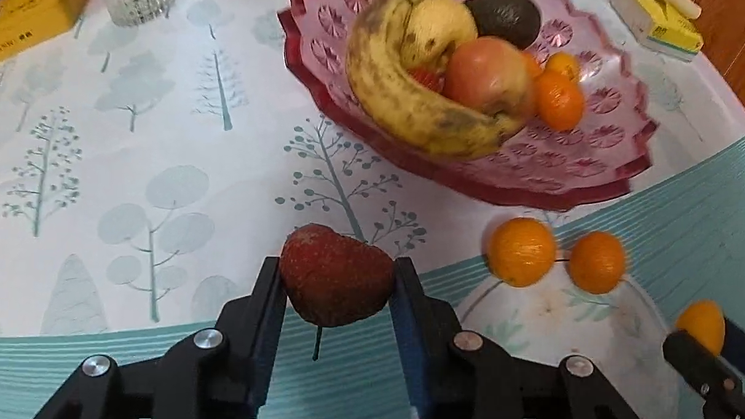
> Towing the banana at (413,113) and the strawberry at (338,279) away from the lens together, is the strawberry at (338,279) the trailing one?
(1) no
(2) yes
2
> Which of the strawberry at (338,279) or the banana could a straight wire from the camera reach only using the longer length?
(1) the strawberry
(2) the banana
2
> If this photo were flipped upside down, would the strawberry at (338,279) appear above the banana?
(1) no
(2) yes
2
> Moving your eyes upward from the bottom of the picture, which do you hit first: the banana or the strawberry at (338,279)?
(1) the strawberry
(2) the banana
1
